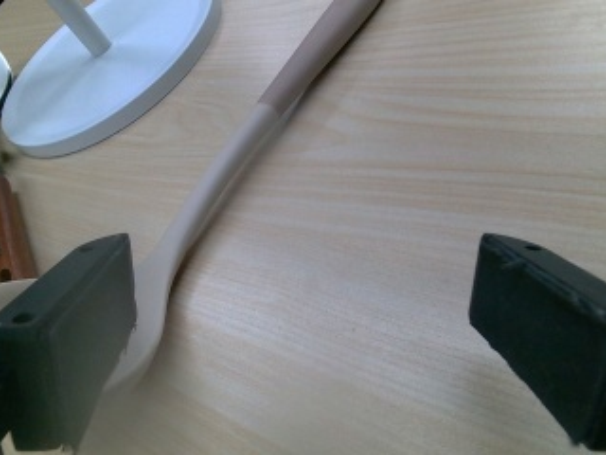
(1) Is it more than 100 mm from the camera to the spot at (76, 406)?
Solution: no
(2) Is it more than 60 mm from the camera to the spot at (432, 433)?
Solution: yes
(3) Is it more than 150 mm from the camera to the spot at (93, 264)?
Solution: no
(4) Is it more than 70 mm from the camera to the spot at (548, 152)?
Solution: yes
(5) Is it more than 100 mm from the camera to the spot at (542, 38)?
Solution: yes
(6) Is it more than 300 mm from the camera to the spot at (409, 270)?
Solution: no
